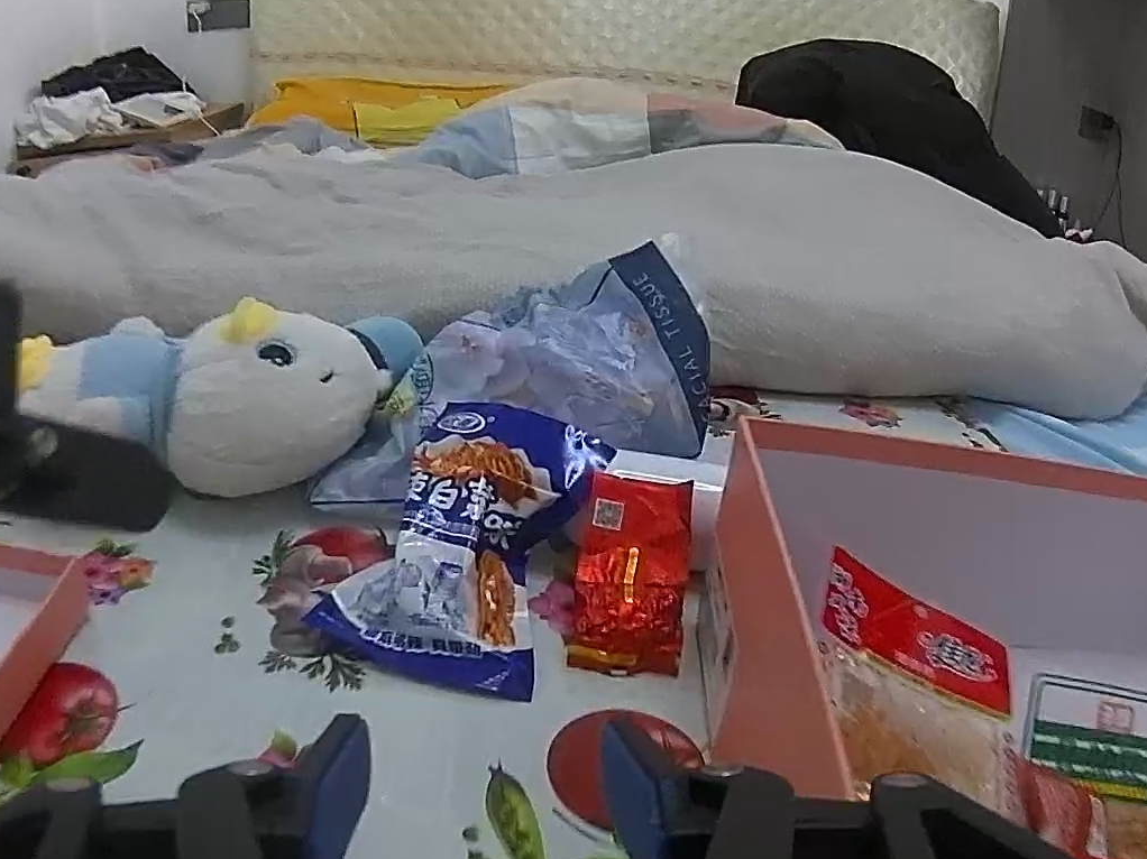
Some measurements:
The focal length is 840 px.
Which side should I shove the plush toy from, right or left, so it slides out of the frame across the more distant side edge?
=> left
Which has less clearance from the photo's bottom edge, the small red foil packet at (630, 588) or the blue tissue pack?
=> the small red foil packet
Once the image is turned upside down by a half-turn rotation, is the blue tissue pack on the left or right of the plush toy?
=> left
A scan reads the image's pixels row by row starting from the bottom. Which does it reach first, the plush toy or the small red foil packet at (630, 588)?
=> the small red foil packet
